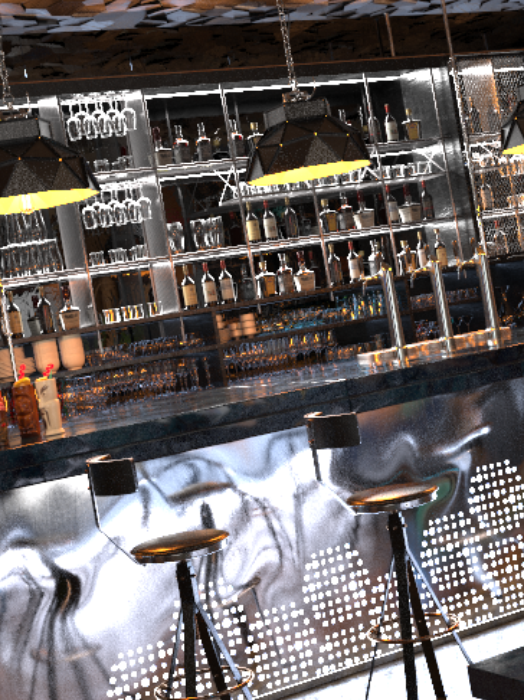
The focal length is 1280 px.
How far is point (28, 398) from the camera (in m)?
4.800
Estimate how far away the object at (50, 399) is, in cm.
475.3
